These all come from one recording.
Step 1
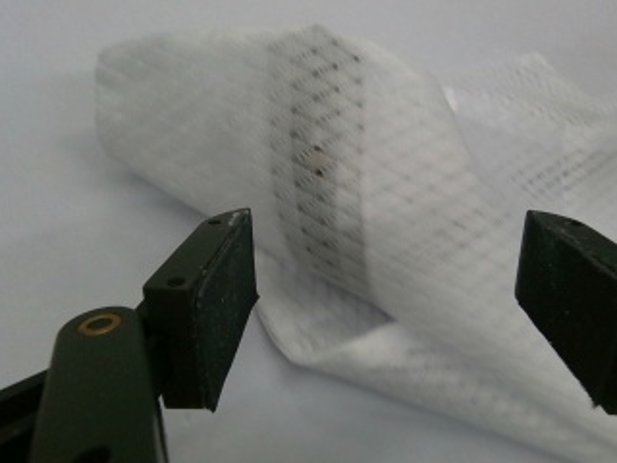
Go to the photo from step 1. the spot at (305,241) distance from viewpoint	6.2 in
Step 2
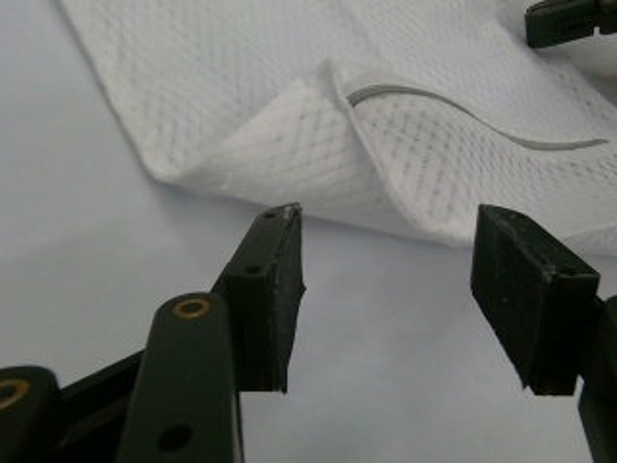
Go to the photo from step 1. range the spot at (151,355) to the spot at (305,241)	3.8 in
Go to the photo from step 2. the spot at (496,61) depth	10.3 in
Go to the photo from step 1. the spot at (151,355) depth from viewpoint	2.6 in
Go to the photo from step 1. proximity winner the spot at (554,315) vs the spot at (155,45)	The spot at (554,315)
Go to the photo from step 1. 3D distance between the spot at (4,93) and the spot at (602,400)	7.8 in
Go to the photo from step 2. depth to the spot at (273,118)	6.9 in
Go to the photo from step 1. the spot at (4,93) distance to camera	6.2 in
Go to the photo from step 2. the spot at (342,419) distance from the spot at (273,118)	4.7 in
